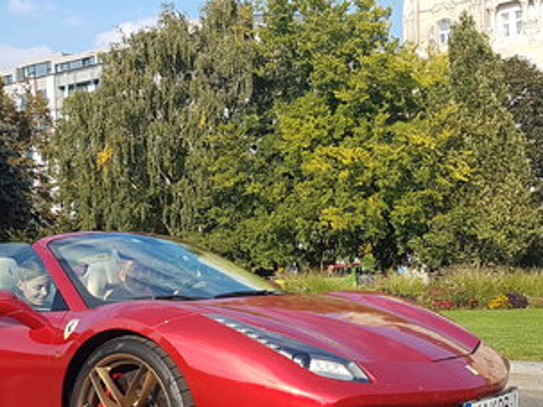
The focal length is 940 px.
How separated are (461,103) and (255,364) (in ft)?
122

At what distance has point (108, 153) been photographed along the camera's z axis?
1575 inches

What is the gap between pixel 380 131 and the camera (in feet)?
117

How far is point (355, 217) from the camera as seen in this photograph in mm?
35232

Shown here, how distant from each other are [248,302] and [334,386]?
1108 mm

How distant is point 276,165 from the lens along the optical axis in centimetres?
3892

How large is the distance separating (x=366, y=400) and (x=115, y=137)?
1437 inches

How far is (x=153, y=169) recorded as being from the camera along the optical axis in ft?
131

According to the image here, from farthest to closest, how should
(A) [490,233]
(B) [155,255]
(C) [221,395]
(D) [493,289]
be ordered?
(A) [490,233], (D) [493,289], (B) [155,255], (C) [221,395]

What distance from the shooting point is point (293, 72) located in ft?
131

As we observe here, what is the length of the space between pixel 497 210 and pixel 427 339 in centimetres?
3393

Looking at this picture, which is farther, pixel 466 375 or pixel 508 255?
pixel 508 255

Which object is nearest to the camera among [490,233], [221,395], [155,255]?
[221,395]

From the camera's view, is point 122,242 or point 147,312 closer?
point 147,312

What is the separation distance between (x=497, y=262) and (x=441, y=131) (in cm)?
614

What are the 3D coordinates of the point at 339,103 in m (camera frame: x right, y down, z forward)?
(2.70, -3.98, 37.22)

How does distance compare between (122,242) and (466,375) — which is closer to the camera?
(466,375)

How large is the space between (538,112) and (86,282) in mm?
56882

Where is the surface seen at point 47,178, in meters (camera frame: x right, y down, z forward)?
(-12.02, -1.35, 50.62)

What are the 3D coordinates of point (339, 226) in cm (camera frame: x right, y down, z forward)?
(253, 86, 3496)

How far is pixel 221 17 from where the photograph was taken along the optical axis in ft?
139

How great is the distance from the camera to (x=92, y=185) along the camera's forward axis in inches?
1578

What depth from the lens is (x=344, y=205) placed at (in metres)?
35.4
